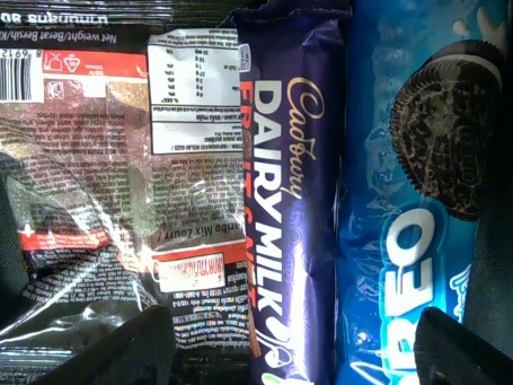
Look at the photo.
The direction the Oreo pack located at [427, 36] must move sideways to be horizontally centred in the image is left.
If the Oreo pack were picked up and set down at the Cadbury Dairy Milk bar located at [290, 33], it would have traveled across the image to the left.
Gripper direction (vertical, image) to get away from the Cadbury Dairy Milk bar: down.
